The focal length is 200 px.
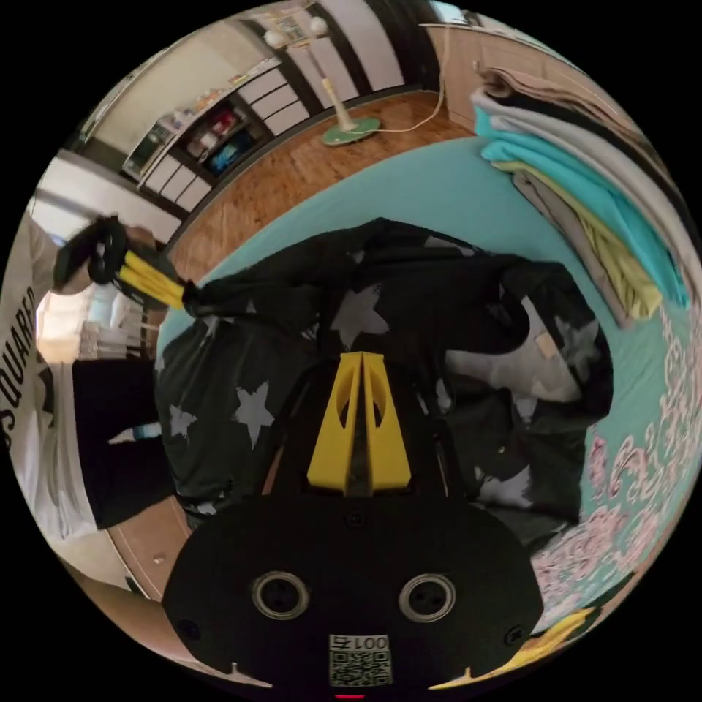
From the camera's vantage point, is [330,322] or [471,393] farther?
[330,322]

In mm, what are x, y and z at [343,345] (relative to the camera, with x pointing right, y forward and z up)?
(-11, 225, 16)

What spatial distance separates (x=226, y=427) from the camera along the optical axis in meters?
0.261

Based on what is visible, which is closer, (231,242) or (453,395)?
(453,395)

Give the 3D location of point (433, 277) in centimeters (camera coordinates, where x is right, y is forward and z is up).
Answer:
(8.6, 20.0, 8.8)

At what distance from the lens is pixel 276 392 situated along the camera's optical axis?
0.820ft

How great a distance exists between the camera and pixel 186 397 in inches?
11.36

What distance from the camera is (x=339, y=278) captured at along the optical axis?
9.02 inches

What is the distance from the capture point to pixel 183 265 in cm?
159.6

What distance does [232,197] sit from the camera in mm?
1430

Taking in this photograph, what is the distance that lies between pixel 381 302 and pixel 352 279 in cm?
4.7

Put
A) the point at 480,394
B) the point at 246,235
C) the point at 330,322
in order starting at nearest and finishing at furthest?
1. the point at 480,394
2. the point at 330,322
3. the point at 246,235

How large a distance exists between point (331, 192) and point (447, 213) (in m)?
0.186

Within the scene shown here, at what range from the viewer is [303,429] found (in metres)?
0.074

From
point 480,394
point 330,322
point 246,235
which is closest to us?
point 480,394

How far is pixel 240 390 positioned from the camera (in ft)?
0.864

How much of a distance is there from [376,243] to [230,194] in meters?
2.343

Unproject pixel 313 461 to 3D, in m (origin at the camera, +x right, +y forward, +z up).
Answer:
(-0.014, 0.064, -0.034)

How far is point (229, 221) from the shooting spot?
135.4 cm

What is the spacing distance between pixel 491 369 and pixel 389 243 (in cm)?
18.0

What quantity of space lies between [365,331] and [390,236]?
0.121m

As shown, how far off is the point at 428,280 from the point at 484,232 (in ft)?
0.336

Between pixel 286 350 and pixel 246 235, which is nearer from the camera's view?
pixel 286 350
